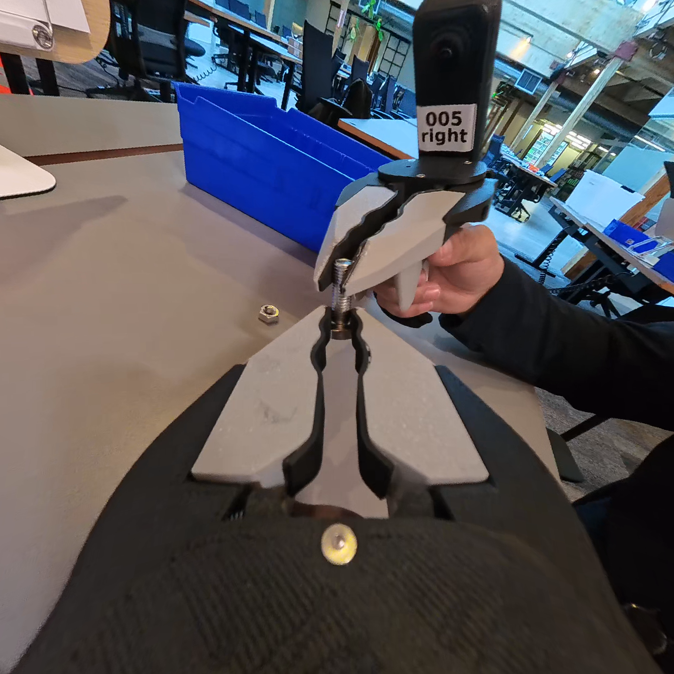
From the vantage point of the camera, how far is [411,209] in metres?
0.161

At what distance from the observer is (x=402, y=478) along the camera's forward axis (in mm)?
66

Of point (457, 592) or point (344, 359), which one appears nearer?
point (457, 592)

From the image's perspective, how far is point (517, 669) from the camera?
38 mm

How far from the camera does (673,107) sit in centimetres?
455.4

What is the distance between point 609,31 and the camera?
4.574 m

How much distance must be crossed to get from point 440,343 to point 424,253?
214 millimetres

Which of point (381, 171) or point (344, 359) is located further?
point (344, 359)

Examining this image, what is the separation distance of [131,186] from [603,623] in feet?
1.500

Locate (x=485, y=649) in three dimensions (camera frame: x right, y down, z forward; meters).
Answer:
(0.020, 0.041, 0.039)

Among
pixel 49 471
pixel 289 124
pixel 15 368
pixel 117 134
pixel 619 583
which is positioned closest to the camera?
pixel 49 471

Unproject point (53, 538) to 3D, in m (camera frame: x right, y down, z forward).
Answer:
(-0.120, 0.085, 0.130)

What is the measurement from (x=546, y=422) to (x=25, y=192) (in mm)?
1996

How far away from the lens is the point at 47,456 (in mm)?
148

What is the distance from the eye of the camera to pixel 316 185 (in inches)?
12.87

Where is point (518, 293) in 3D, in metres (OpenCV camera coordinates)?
(0.188, -0.046, 0.303)

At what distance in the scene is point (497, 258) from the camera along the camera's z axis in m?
0.244

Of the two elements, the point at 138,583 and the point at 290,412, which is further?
the point at 290,412

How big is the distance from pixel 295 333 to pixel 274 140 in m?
0.294

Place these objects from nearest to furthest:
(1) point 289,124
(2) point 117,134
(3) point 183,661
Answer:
(3) point 183,661
(2) point 117,134
(1) point 289,124

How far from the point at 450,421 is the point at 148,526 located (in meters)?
0.068

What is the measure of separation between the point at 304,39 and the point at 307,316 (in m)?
2.421

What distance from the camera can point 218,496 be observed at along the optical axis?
6.1cm
